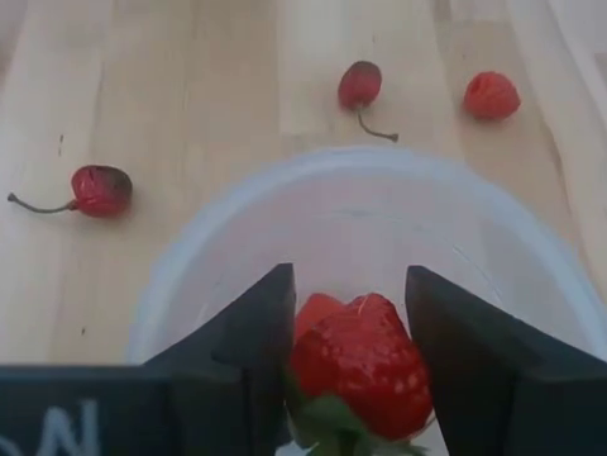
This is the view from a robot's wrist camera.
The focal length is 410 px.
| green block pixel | not in the image |
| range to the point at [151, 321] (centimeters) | 17.1 |
